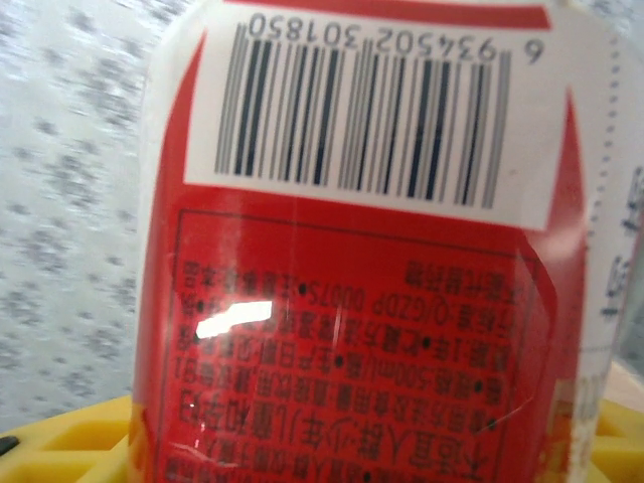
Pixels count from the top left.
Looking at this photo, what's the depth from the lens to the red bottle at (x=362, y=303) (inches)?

2 in

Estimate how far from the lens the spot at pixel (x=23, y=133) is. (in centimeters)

30 cm

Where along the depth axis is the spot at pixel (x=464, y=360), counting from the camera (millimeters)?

51 mm

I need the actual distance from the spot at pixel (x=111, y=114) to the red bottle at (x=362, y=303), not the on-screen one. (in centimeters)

31 cm

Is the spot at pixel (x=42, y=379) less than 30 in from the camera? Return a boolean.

true

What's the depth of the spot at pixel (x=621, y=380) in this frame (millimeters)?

198 mm

